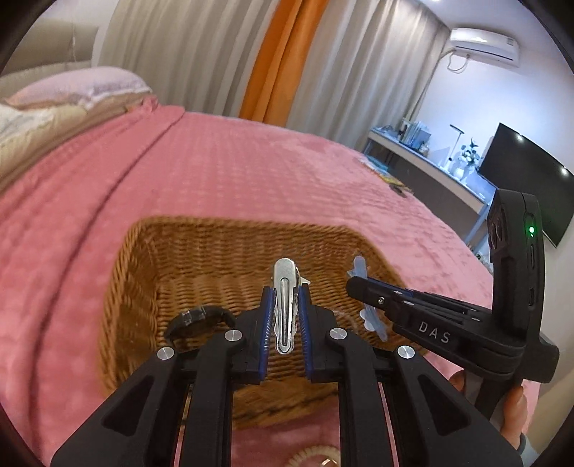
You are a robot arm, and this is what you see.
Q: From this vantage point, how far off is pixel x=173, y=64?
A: 1.139 meters from the camera.
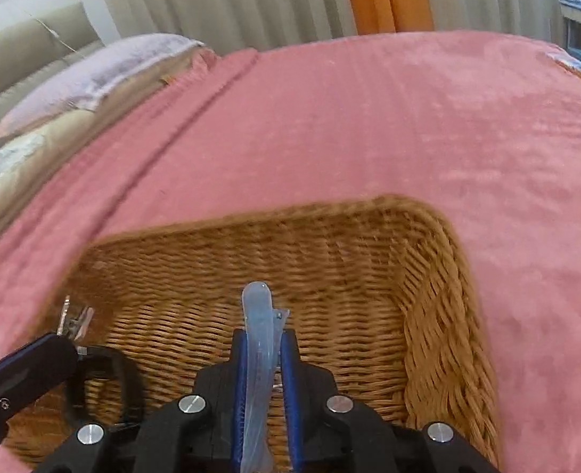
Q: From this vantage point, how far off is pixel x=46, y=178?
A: 0.498 meters from the camera.
